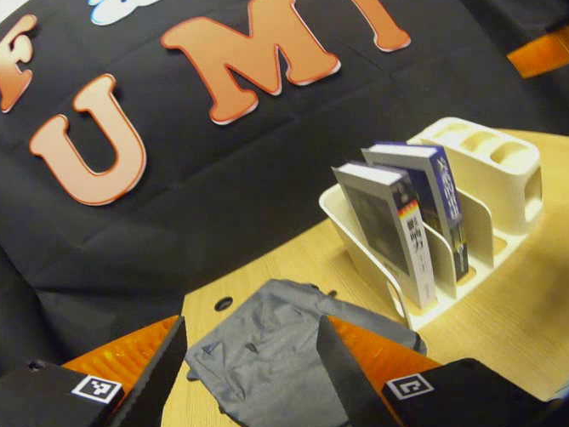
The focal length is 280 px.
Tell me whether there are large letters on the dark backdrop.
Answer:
Yes, there are large letters on the dark backdrop.
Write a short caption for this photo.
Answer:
A gripper with orange-padded fingers reaches over a wooden table holding a grey fabric item and a white rack of books.
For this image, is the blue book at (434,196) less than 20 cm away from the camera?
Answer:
No
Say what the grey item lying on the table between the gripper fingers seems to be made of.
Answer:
It seems to be made of fabric.
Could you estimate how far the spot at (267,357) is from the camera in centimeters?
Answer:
Approx. 39.4 cm
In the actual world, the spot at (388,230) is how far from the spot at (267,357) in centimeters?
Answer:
Approx. 29.8 cm
